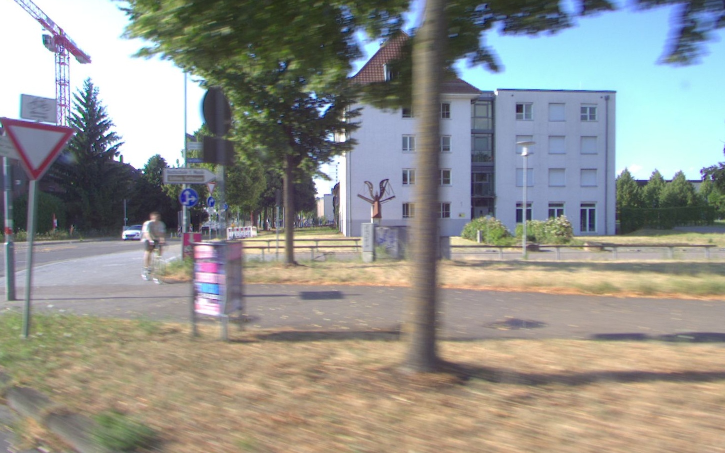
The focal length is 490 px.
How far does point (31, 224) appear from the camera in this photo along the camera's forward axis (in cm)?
5357

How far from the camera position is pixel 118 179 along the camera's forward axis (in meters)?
59.8

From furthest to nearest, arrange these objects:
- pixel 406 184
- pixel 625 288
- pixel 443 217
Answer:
pixel 406 184 → pixel 625 288 → pixel 443 217

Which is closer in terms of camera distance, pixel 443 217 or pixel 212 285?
pixel 443 217

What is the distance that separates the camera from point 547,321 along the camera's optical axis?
718 centimetres

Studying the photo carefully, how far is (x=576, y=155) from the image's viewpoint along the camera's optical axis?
42.0 metres

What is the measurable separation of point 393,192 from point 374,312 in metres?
33.3

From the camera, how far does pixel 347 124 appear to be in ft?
50.7

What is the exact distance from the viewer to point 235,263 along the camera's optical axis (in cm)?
641

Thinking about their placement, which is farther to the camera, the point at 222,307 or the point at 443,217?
the point at 222,307

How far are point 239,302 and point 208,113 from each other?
2.39 metres

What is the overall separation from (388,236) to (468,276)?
6.65 m

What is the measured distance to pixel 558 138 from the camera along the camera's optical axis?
4194 centimetres

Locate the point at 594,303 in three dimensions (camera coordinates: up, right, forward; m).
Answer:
(-1.28, 4.00, 8.37)

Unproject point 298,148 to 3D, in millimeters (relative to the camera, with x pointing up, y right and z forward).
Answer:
(2348, -1963, 15346)

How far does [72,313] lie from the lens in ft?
25.7

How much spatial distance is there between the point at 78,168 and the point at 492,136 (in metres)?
47.9

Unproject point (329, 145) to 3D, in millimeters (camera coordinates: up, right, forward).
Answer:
(2397, -987, 15120)

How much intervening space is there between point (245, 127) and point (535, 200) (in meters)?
33.3

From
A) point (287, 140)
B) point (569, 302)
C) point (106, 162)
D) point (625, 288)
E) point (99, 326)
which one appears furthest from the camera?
point (106, 162)

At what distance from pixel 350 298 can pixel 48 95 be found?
571 cm

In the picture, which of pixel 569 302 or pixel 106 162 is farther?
pixel 106 162

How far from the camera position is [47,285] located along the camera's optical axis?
12.3 m
